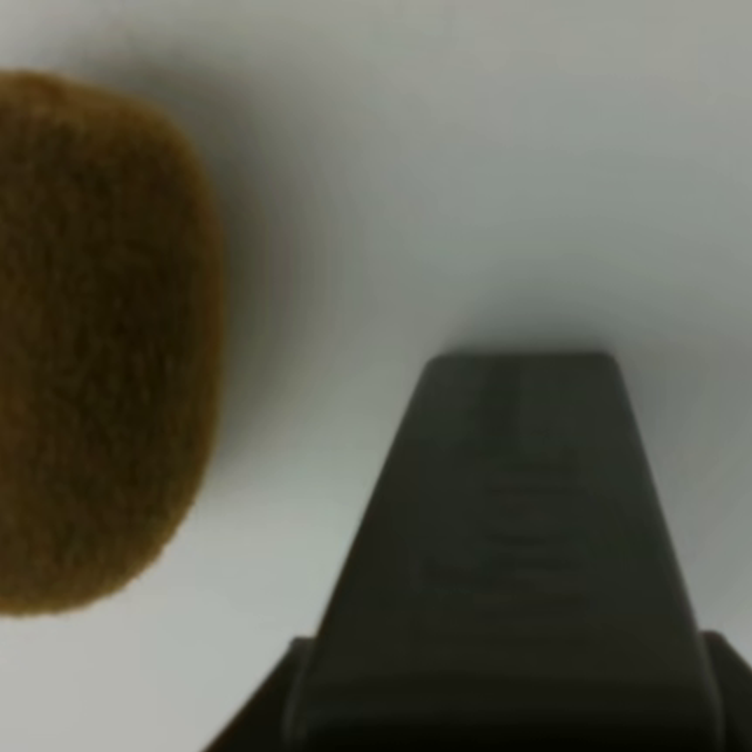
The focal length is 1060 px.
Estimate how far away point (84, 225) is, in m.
0.132
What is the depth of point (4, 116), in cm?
12.9
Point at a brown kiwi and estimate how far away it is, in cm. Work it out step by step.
Pixel: (68, 243)
Edge pixels: (69, 82), (69, 608)
Size in pixels = 608 - 82 = 526 px
Physical size ≈ 7.1 cm
Distance from the camera = focal length * physical size / size in pixels = 1060 * 7.1 / 526 = 14.3 cm
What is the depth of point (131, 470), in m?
0.143
